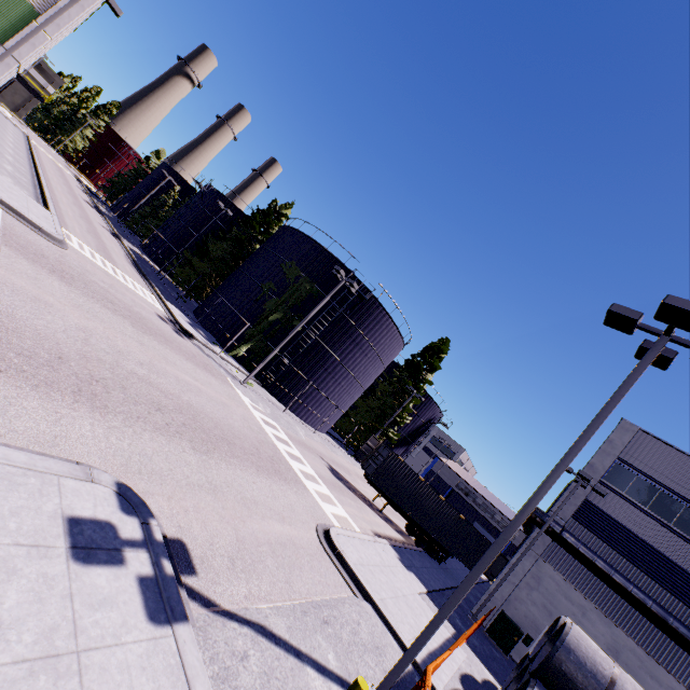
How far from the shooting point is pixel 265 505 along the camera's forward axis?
10602 mm

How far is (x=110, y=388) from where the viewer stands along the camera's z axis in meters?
9.04

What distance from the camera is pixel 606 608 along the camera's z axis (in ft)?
59.5

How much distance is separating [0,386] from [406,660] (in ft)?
29.9

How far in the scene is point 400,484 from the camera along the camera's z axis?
76.7 feet

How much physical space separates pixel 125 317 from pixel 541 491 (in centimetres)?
1651

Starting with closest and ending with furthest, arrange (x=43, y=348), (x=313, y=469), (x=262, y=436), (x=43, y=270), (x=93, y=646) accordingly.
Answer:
1. (x=93, y=646)
2. (x=43, y=348)
3. (x=43, y=270)
4. (x=262, y=436)
5. (x=313, y=469)

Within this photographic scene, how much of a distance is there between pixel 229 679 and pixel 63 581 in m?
2.62

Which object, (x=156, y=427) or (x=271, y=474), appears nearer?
(x=156, y=427)

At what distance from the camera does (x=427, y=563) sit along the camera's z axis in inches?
833

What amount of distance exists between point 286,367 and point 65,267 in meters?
16.4

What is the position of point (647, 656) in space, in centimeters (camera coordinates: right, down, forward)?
(1470, 1512, 1677)

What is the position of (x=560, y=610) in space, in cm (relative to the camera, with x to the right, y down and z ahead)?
(1171, 1447, 1878)

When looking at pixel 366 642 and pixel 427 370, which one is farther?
pixel 427 370

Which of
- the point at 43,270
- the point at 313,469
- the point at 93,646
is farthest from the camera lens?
the point at 313,469

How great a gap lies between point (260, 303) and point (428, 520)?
69.0 feet

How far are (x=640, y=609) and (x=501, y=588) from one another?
634 centimetres

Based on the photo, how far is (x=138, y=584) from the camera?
4668 millimetres

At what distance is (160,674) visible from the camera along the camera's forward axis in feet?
13.0

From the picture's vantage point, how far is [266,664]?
5.46 metres

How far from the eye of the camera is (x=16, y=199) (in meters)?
16.0

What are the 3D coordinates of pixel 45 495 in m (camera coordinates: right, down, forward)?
(-4.06, 2.04, 4.69)

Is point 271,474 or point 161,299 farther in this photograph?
point 161,299
